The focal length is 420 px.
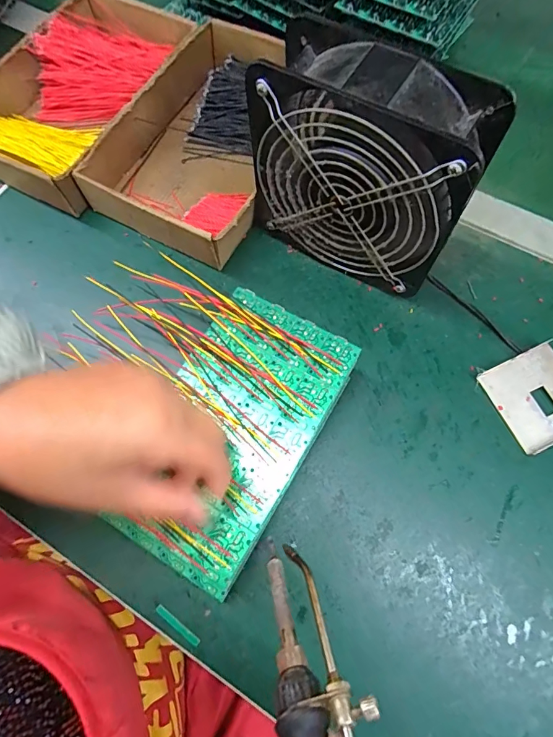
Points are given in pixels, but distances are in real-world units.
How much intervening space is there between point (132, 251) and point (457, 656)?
0.395 metres

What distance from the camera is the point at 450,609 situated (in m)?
0.276

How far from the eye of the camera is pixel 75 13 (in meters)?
0.443

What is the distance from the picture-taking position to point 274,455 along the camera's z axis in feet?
0.894

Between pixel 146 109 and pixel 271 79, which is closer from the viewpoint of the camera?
pixel 271 79

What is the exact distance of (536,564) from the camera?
0.932 ft

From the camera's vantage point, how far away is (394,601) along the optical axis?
279mm

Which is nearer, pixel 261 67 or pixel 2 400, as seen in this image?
pixel 2 400

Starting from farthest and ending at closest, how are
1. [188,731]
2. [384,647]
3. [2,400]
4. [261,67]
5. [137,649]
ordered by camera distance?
1. [188,731]
2. [137,649]
3. [384,647]
4. [261,67]
5. [2,400]

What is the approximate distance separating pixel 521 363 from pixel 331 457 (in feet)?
0.550

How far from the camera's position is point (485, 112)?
0.796 feet

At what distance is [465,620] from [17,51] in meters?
0.635

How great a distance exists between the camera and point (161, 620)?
279mm

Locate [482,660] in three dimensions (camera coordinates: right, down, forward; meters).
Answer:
(0.131, 0.186, 0.267)

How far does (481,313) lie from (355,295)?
10.6 cm

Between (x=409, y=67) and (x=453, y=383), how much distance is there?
21.4 cm

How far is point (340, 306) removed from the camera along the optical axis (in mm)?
355

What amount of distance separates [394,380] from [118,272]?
25.8cm

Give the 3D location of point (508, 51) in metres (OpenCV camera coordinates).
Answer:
(0.262, -0.359, 0.473)

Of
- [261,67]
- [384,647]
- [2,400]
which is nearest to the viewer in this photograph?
[2,400]

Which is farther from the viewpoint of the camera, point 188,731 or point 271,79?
point 188,731

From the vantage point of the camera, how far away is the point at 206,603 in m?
0.280

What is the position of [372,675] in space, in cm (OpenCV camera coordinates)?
(6.1, 19.6, 26.6)
